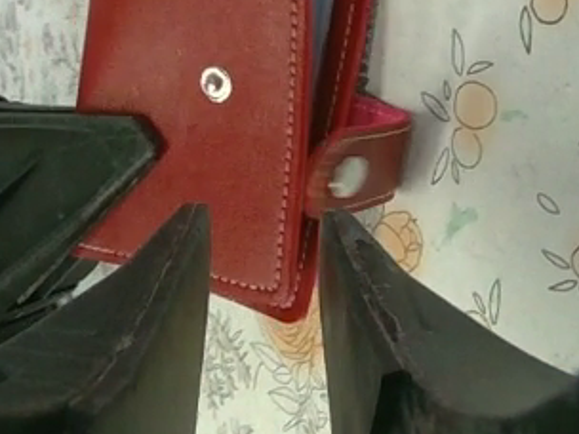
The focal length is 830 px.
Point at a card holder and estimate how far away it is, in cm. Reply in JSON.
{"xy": [279, 153], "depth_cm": 19.6}
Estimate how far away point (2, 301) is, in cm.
23.1
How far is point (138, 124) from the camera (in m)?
0.22
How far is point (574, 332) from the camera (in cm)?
16.2
